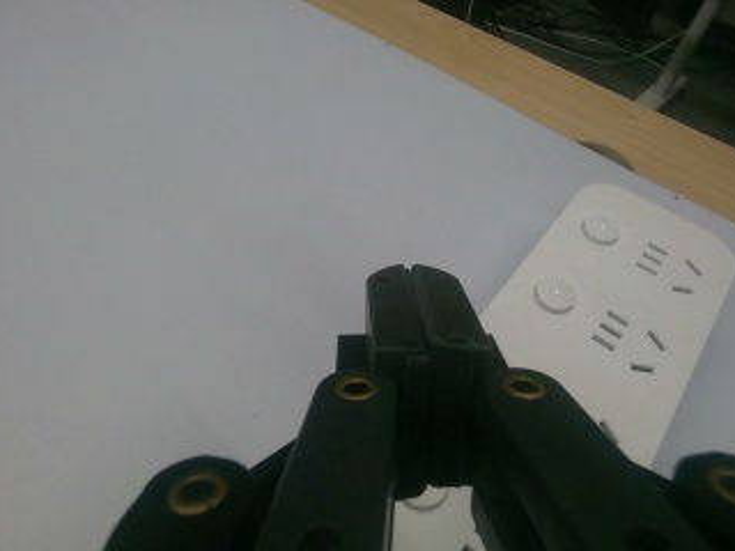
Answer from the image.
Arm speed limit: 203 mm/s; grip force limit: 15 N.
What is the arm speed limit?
The arm speed limit is 203 mm/s.
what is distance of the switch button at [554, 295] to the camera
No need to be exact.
175 mm
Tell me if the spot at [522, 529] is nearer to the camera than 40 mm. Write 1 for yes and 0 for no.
0
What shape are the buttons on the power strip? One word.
Round
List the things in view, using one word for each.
Gripper, table, cables, strip
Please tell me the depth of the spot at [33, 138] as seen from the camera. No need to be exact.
251 mm
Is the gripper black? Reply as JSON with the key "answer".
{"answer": "yes"}
